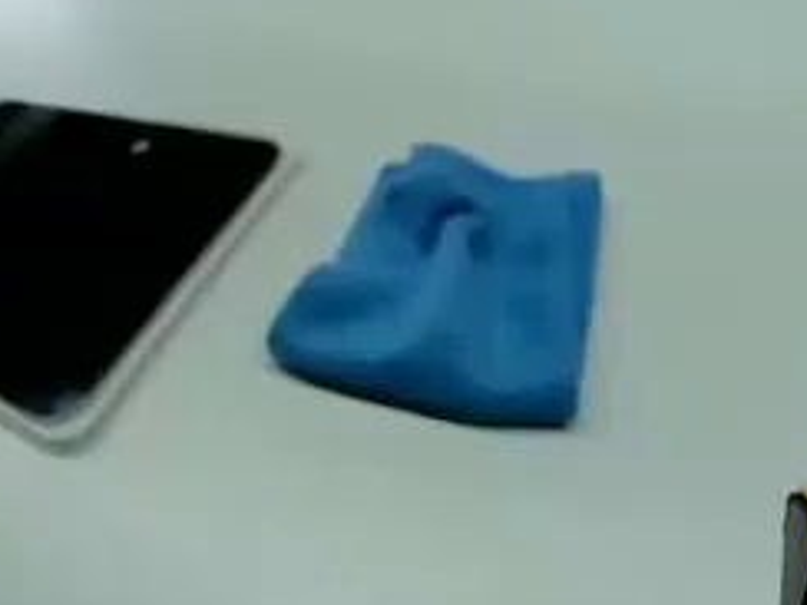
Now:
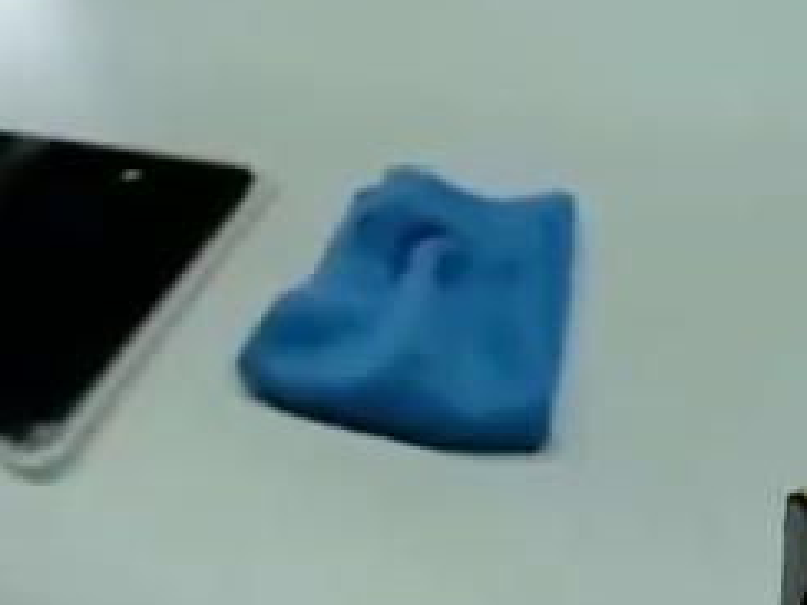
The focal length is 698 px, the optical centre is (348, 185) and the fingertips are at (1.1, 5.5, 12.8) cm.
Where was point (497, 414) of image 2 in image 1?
[524, 391]
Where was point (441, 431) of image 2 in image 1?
[468, 407]
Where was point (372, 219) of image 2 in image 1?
[400, 194]
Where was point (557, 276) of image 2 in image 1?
[584, 256]
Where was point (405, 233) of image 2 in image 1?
[434, 208]
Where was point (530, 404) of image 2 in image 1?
[557, 382]
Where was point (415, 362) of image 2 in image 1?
[443, 337]
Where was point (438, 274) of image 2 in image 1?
[468, 250]
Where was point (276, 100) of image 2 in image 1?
[296, 69]
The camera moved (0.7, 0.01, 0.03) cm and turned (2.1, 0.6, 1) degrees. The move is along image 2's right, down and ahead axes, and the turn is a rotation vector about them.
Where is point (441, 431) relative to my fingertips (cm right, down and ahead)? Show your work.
In image 1: (468, 407)
Lens distortion: small
Without the rotation = (468, 407) rotated by (-2.1, -0.6, -1) degrees = (466, 433)
Disparity in x = 466 - 441 = 25 px
Pixels from centre = 466 - 348 = 118 px
Depth = (focal length × move right - pixels from centre × move ahead) / disparity = (698 × 0.7 - 118 × 0.03) / 25 = (488.6 - 3.54) / 25 = 485.06 / 25 = 19.4 cm
Right of the camera ≈ 2.7 cm
Down from the camera ≈ 7.2 cm
Offset = (right, down, depth) - fingertips = (2.7, 7.2, 19.4) - (1.1, 5.5, 12.8) = (1.6, 1.7, 6.6) cm
Between the fingers? no
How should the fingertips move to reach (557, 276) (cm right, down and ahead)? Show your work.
In image 1: (584, 256)
Lens distortion: too large to triangulate
Estimated depth ≈ 22.1 cm
Right of the camera ≈ 6.9 cm
Down from the camera ≈ 3.0 cm
Offset = (right, down, depth) - fingertips = (6.9, 3.0, 22.1) - (1.1, 5.5, 12.8) = (5.8, -2.5, 9.3) cm
Between the fingers? no
